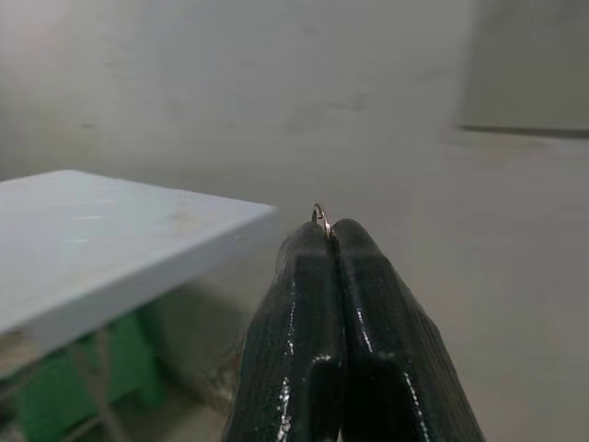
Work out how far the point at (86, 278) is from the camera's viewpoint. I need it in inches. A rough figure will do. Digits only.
16
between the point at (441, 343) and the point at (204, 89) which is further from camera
point at (204, 89)
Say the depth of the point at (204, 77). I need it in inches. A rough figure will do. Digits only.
31
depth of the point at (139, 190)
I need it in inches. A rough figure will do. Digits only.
30
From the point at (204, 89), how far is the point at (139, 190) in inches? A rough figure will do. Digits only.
10
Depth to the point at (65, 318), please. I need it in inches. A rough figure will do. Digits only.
14
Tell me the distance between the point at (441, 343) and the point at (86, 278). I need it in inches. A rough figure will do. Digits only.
16
